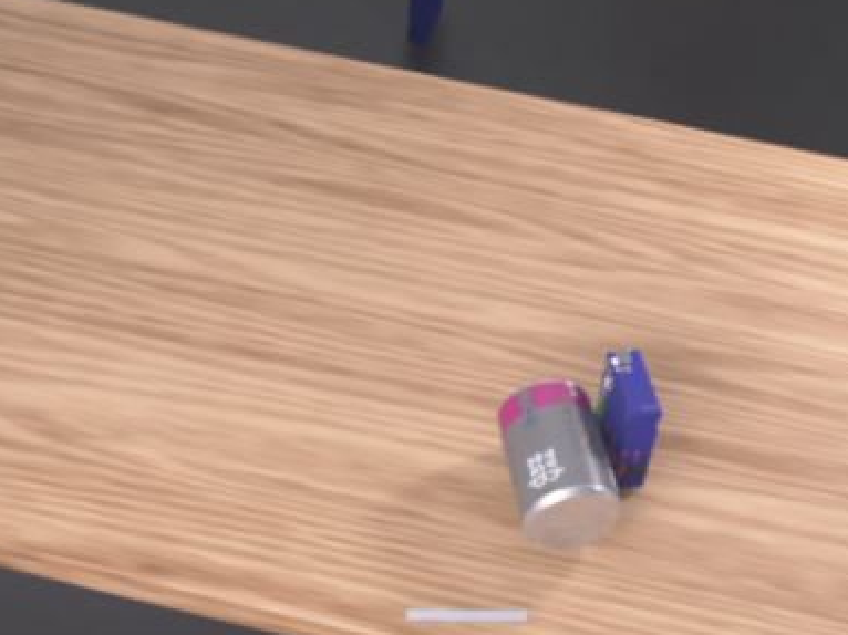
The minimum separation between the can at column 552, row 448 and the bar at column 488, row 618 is 5 cm.
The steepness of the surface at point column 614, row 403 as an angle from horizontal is 89 deg.
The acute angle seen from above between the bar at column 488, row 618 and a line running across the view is 1 deg.
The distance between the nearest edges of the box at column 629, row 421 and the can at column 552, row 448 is 1 cm.
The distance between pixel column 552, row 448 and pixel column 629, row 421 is 6 cm.
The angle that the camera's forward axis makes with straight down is 45 deg.
